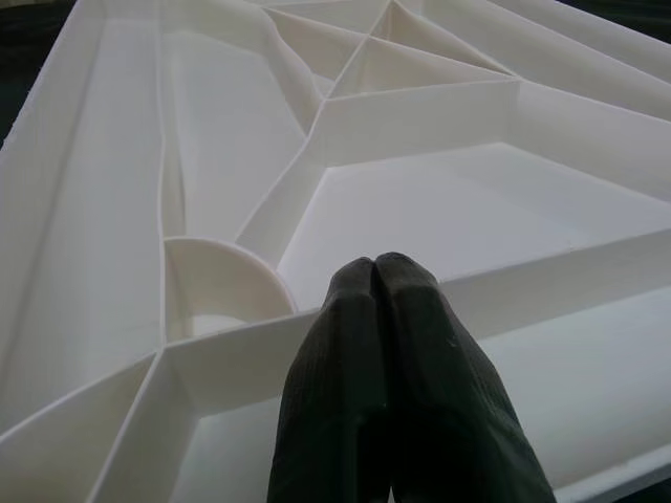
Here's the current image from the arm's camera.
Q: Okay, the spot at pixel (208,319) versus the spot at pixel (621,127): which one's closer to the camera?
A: The spot at pixel (208,319)
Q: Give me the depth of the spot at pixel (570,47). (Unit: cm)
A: 24.0 cm
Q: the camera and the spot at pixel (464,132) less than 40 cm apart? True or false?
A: True
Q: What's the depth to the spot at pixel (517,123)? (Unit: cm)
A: 21.0 cm
